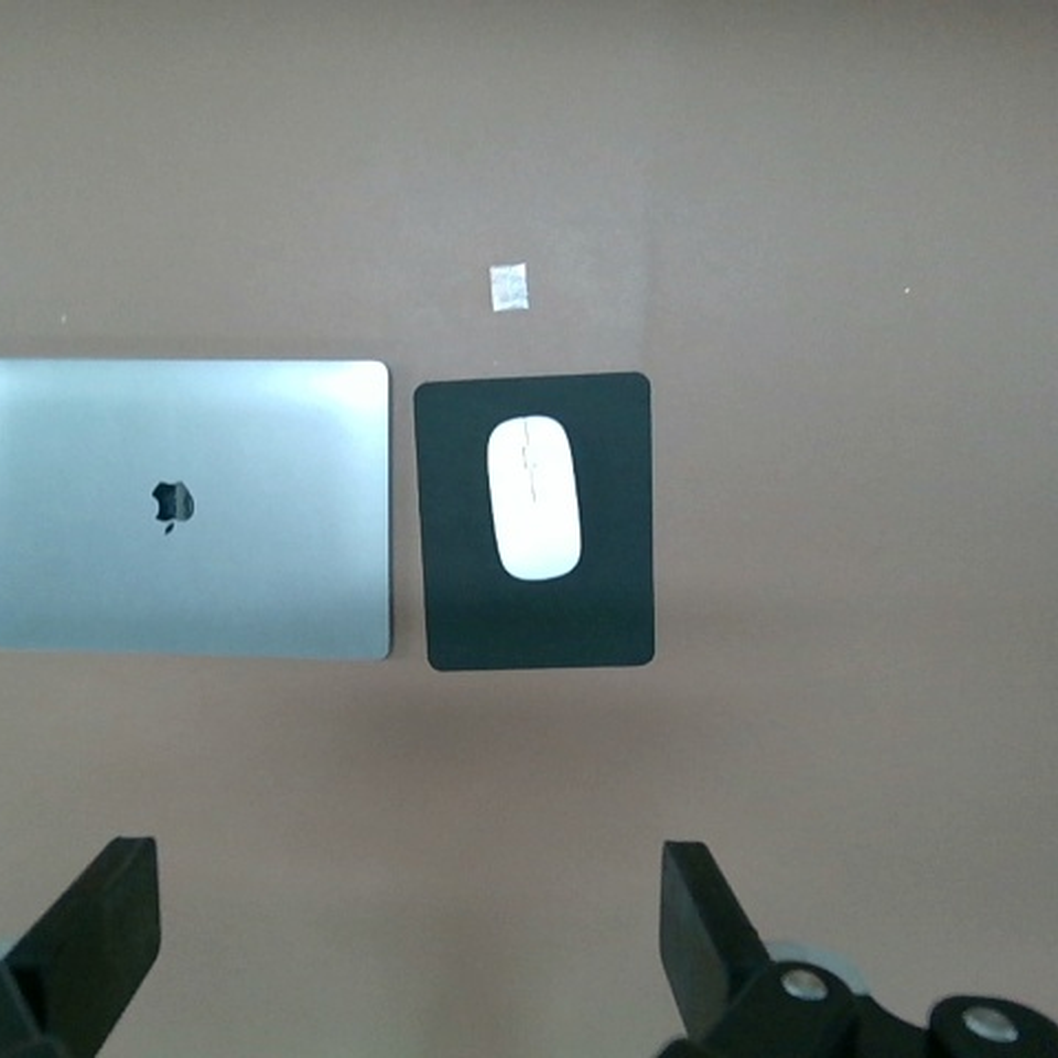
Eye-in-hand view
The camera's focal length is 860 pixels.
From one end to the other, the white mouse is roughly 11.4 cm.
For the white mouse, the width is 5.8 cm.
